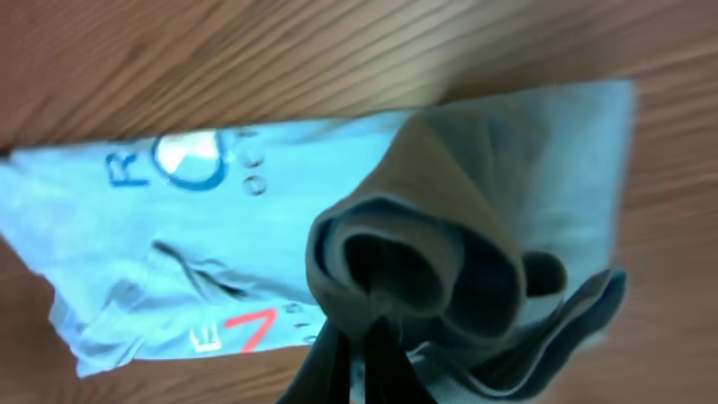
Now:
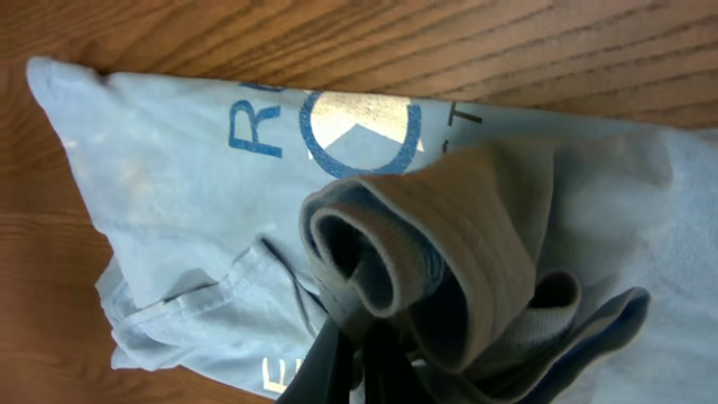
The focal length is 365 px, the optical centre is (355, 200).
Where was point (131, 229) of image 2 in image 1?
[61, 263]
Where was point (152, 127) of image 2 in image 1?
[53, 185]
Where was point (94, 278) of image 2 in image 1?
[46, 314]
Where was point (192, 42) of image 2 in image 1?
[67, 117]
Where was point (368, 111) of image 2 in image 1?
[192, 143]
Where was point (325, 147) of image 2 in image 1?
[173, 172]
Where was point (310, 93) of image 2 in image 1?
[154, 139]
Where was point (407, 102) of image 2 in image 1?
[214, 132]
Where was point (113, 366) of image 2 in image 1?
[80, 375]
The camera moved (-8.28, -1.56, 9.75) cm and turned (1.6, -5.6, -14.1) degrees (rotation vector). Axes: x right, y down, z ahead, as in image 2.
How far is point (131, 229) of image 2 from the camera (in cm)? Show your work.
In image 1: (61, 263)
Lens distortion: small
With the camera's turn undone = (61, 263) rotated by (-1.6, 5.6, 14.1) degrees = (108, 204)
Disparity in y = 204 - 229 = -25 px
Pixels from centre = 204 - 200 = 4 px
Depth = (focal length · move down - pixels from centre · move ahead) / disparity = (365 · (-1.56) - 4 · 9.75) / (-25) = (-569.4 - 39) / (-25) = -608.4 / (-25) = 24.3 cm
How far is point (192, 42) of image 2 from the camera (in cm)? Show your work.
In image 1: (67, 117)
Lens distortion: small
With the camera's turn undone = (67, 117) rotated by (-1.6, 5.6, 14.1) degrees = (147, 74)
Disparity in x = 147 - 192 = -45 px
Pixels from centre = 147 - 355 = -208 px
Depth = (focal length · move right - pixels from centre · move ahead) / disparity = (365 · (-8.28) - (-208) · 9.75) / (-45) = (-3022.2 - (-2028)) / (-45) = -994.2 / (-45) = 22.1 cm
